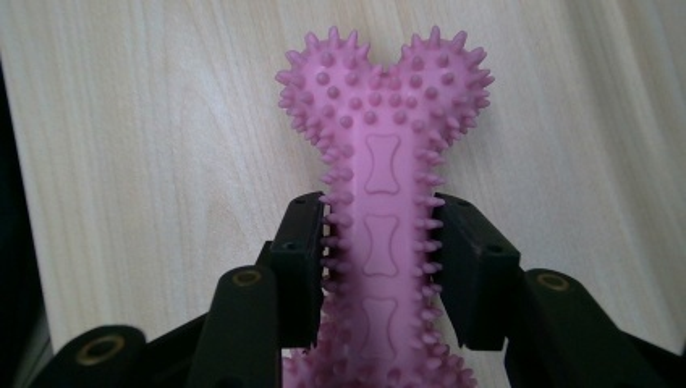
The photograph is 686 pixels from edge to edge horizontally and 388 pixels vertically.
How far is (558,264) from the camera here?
0.114 meters

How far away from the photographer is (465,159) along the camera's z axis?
119mm

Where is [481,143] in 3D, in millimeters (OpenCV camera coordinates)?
(47, -17, 119)

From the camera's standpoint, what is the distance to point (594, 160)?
0.378 feet

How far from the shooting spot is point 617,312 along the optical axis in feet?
0.367

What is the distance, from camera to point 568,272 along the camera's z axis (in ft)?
0.373

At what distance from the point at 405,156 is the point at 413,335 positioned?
0.121 feet

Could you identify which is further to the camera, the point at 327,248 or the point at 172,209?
the point at 172,209

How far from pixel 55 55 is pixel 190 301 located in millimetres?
105

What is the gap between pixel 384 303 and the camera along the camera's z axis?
2.83 inches

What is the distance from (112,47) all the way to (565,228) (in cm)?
17.2

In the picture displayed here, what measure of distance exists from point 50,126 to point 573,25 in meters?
0.190

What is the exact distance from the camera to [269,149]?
0.123 meters

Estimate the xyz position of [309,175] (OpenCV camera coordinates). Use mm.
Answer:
(-11, -6, 122)

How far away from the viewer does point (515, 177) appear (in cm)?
11.7

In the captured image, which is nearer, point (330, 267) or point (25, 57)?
point (330, 267)

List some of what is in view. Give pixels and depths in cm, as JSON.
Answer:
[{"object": "pale wooden table", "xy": [146, 122], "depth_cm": 12.7}, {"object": "pink spiky bone toy", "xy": [381, 146], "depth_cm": 7.4}]

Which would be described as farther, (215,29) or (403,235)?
(215,29)
